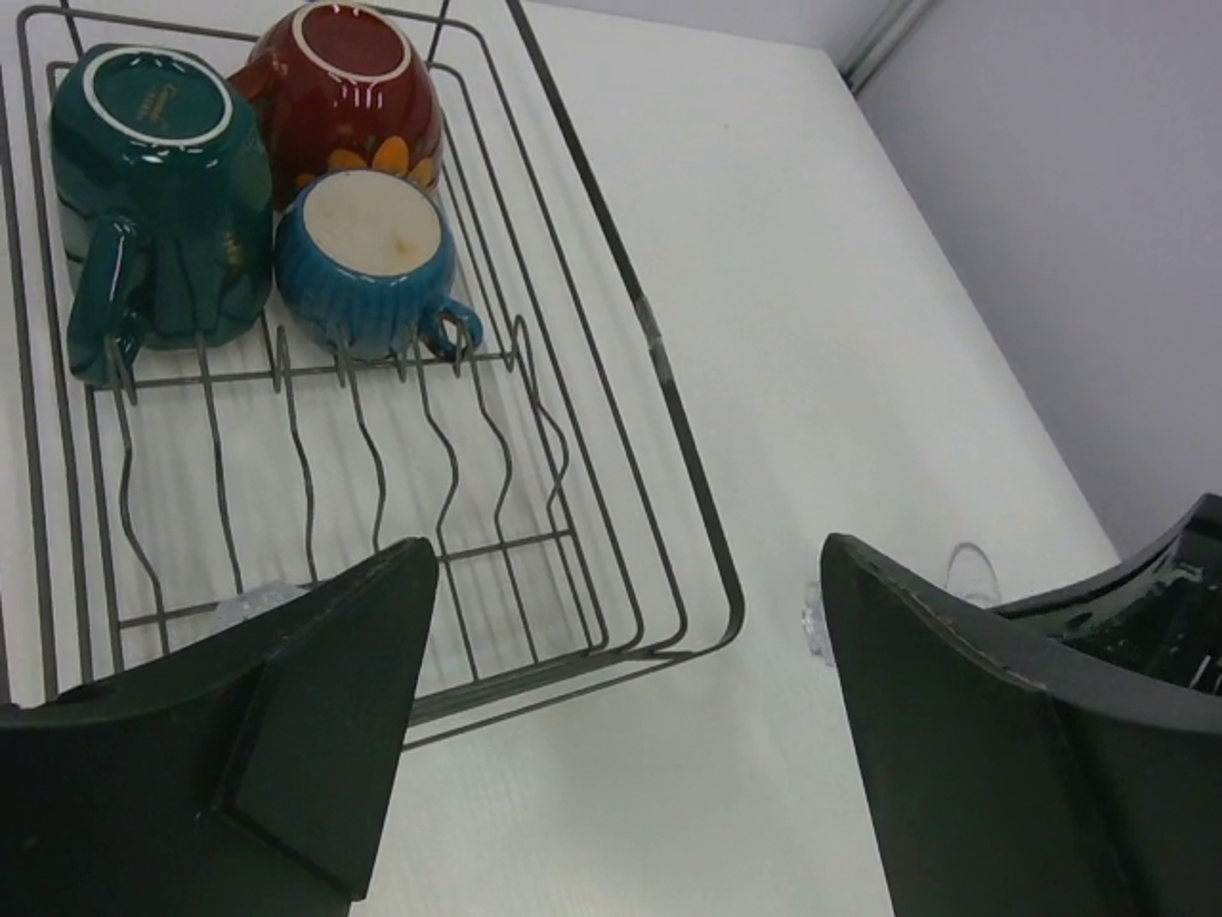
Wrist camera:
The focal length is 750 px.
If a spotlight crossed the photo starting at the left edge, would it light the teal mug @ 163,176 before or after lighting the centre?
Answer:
Before
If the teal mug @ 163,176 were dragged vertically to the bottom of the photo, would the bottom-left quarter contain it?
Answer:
Yes
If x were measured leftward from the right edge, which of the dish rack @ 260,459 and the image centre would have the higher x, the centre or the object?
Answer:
The object
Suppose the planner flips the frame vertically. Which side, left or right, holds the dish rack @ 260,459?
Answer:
Left
